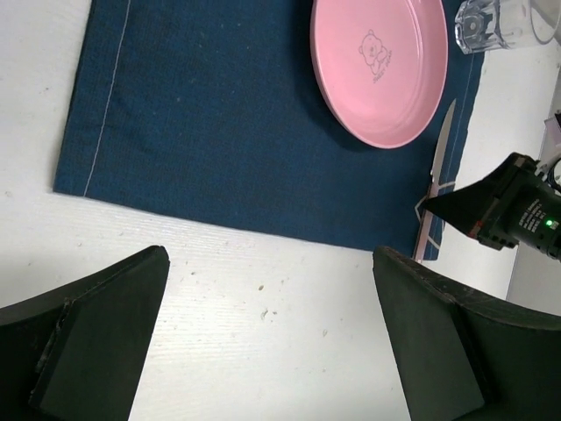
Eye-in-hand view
In the pointing direction, the distance still to close between the jaws and the dark-blue placemat at pixel (202, 120) is 14 cm.
From where the picture was taken, the plate at pixel (380, 50) is about 36 cm away.
I need to move sideways to line up with the plate at pixel (380, 50), and the move is 11 cm to the right.
